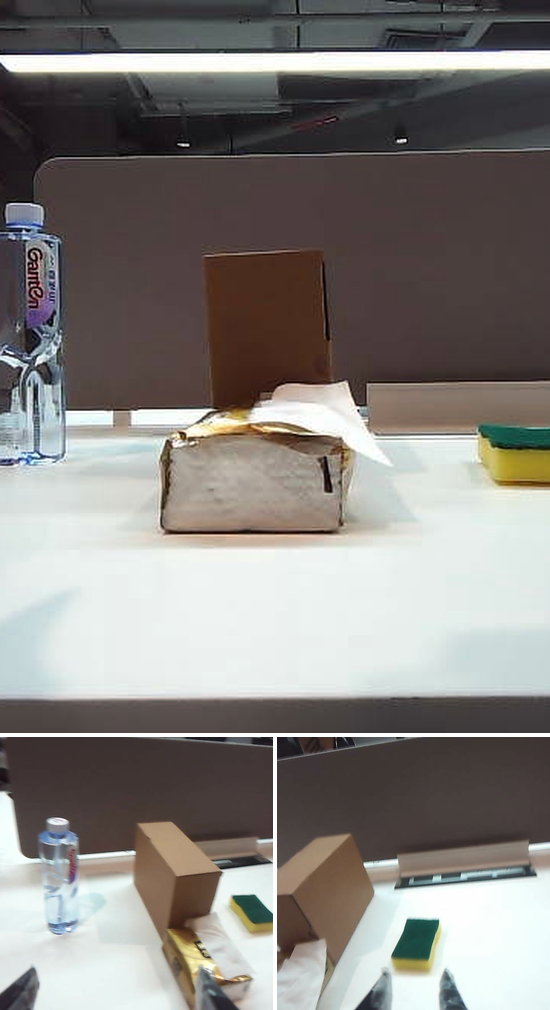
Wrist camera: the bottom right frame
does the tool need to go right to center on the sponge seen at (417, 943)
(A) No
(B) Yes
(A) No
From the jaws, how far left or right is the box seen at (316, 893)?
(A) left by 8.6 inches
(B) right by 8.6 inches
(A) left by 8.6 inches
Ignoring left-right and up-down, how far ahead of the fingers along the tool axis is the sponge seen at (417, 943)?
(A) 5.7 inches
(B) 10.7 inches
(B) 10.7 inches
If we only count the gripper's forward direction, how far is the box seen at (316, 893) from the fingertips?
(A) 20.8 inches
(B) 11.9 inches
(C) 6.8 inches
(B) 11.9 inches
